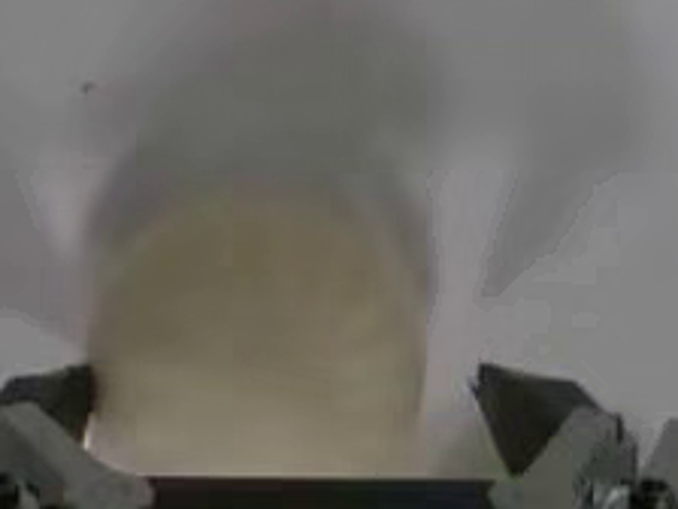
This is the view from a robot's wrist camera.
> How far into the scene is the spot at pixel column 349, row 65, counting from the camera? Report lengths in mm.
Approximately 247 mm
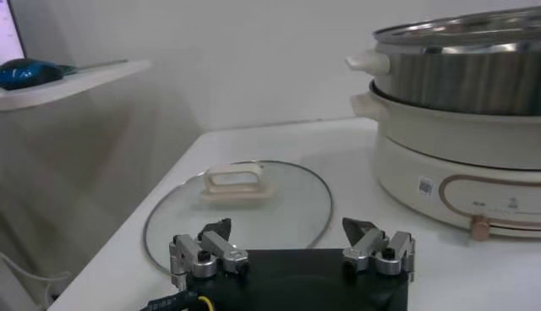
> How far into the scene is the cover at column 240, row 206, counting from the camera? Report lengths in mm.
Approximately 433 mm
